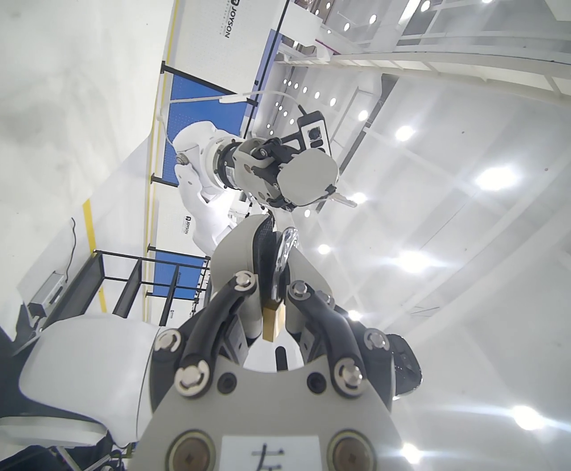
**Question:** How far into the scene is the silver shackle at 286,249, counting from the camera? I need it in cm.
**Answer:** 11.8 cm

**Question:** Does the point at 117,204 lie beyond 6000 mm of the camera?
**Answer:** No

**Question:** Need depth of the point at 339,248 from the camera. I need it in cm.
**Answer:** 549.1 cm

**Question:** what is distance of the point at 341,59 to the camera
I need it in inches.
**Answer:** 183.5 in

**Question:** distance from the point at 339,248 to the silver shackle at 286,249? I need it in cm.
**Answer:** 561.3 cm

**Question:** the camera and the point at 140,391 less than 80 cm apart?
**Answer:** Yes

